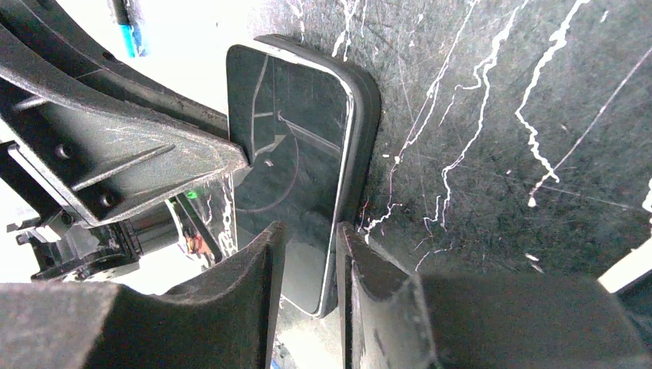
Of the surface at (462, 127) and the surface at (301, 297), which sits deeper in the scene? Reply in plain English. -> Ranking the surface at (462, 127) and the surface at (301, 297) by depth, the farther comes out as the surface at (301, 297).
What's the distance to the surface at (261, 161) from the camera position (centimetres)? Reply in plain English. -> Along the camera's viewing axis, the surface at (261, 161) is 17.4 cm out.
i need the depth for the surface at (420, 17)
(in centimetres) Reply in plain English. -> In this image, the depth of the surface at (420, 17) is roughly 10.0 cm.
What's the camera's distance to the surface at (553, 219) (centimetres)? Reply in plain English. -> The surface at (553, 219) lies at roughly 9.0 cm from the camera.
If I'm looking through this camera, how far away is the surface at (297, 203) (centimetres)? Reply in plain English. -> The camera sees the surface at (297, 203) at a depth of 16.5 cm.
